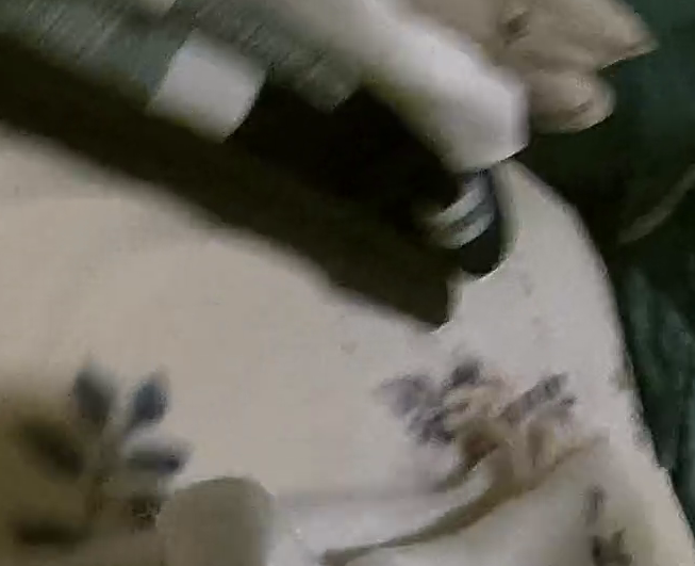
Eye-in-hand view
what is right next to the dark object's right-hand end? A small dark, rounded piece with light stripes is next to it.
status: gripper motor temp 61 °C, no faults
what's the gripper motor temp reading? The gripper motor is at 61 °C.
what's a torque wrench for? It tightens a bolt or nut to a set torque.
Along the viewing direction, how far away is the point at (103, 140)? Tell me briefly. Roughly 218 millimetres from the viewpoint.
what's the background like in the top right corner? It's dark green and out of focus, with a beige shape in front of it.
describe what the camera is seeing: A blurry close-up of a pale surface with a floral pattern, with a long dark shape and some grey and white parts across the top.
